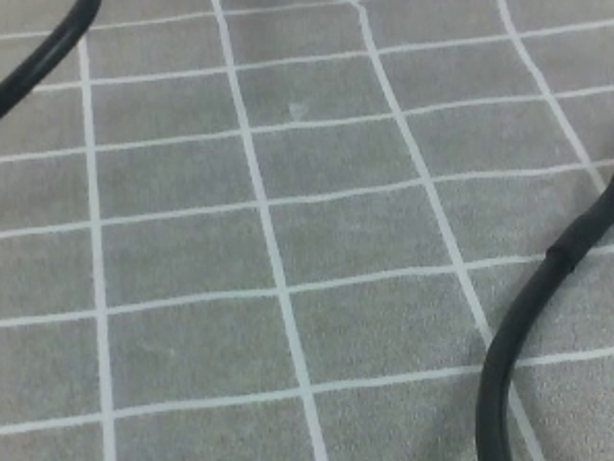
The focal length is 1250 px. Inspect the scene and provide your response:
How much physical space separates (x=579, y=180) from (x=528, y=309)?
5.9cm

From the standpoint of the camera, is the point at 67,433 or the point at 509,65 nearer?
the point at 67,433

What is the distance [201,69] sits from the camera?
413mm

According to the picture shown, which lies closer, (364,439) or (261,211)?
(364,439)

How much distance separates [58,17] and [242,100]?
3.37 inches

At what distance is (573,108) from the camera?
1.247 ft

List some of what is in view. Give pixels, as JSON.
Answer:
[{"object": "black cable", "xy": [495, 459]}]

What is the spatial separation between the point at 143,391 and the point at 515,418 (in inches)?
3.48

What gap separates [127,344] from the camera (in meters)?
0.314

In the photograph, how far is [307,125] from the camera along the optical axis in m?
0.383

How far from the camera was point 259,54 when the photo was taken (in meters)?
0.418

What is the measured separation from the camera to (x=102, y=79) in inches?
16.16

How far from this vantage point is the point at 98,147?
1.250 feet

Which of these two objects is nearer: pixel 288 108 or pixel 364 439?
pixel 364 439

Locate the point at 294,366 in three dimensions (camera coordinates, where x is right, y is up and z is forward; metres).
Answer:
(-0.003, -0.033, 0.303)

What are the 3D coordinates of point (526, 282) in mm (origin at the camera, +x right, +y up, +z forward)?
(55, -13, 320)

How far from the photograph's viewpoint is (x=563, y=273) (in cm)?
31.8

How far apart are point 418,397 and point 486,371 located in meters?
0.017
